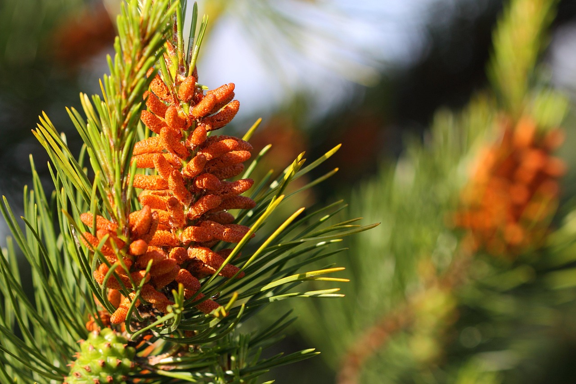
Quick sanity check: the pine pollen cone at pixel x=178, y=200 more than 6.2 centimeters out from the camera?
yes
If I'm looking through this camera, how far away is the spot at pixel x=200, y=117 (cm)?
Around 15.0 centimeters.
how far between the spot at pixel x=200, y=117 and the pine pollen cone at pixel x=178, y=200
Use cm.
I'd say 1.9 centimeters.
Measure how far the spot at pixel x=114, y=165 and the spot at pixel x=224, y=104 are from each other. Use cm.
Looks like 2.9 centimeters.
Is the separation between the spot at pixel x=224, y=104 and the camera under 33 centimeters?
yes
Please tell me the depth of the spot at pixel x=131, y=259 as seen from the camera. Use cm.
That's 14.1 centimeters.
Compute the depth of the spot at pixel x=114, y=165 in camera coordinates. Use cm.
About 13.5 centimeters.
